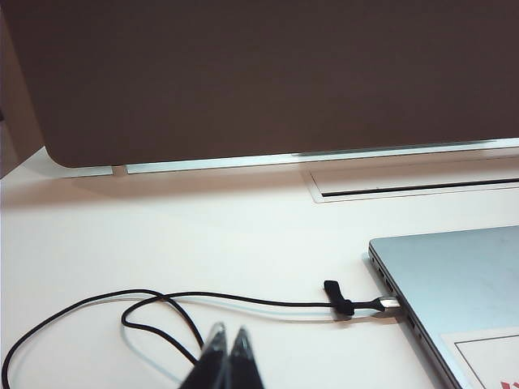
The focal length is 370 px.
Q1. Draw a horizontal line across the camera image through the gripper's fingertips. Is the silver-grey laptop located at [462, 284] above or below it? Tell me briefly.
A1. The silver-grey laptop located at [462, 284] appears above the gripper's fingertips in the camera image.

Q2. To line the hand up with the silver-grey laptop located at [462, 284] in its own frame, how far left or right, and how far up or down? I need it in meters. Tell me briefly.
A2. Go 0.178 m to the right and 0.144 m down.

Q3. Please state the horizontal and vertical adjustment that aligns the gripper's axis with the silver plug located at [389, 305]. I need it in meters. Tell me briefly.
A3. You'd move 0.112 m to the right and 0.153 m down.

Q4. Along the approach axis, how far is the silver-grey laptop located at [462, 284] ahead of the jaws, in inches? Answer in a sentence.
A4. The remaining forward travel before the fingers are even with the silver-grey laptop located at [462, 284] is 7.1 in.

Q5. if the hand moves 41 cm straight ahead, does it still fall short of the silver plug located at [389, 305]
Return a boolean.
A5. false

